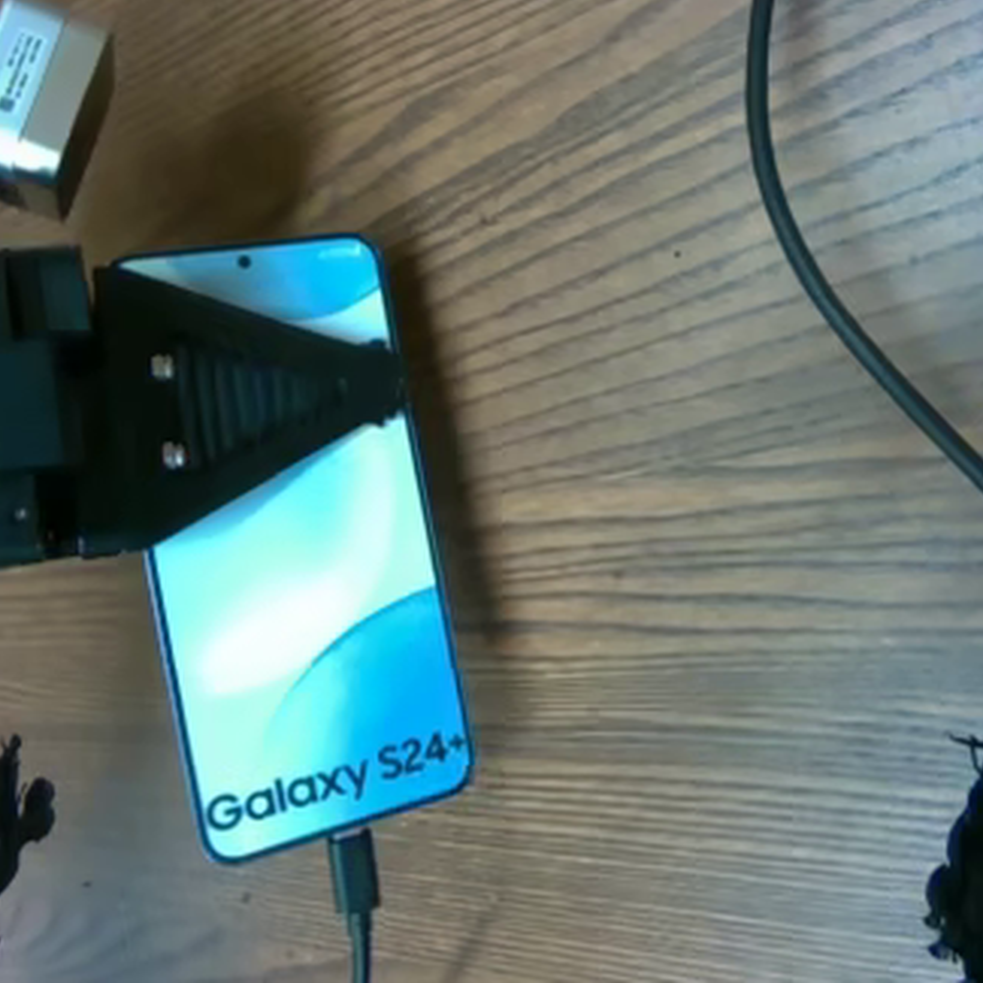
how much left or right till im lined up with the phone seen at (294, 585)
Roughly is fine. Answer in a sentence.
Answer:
Measured sideways from the fingers, the position of the phone seen at (294, 585) is 5 cm left.
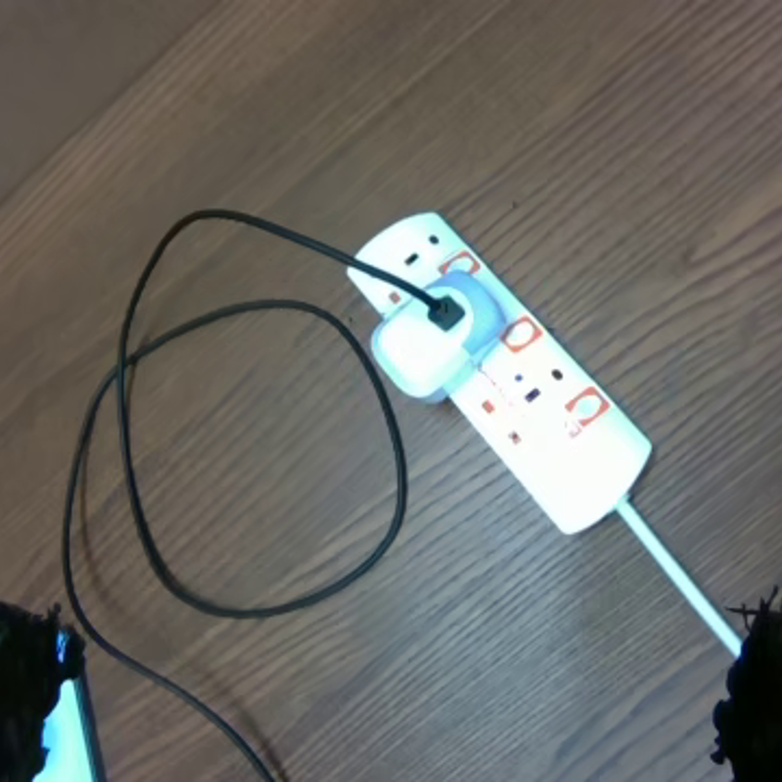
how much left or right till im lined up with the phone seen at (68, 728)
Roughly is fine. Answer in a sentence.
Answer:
Measured sideways from the fingers, the position of the phone seen at (68, 728) is 21 cm left.
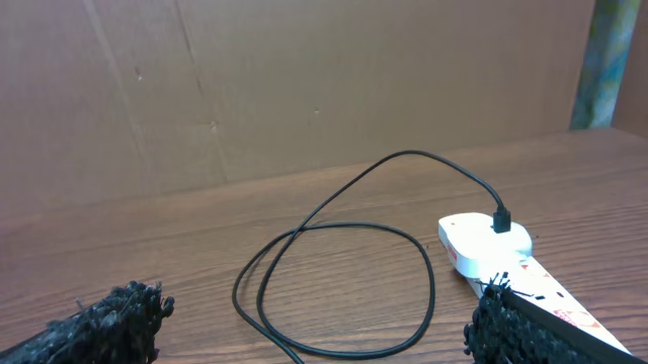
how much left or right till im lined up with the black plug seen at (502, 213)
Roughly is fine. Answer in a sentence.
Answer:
Measured sideways from the fingers, the position of the black plug seen at (502, 213) is 17 cm right.
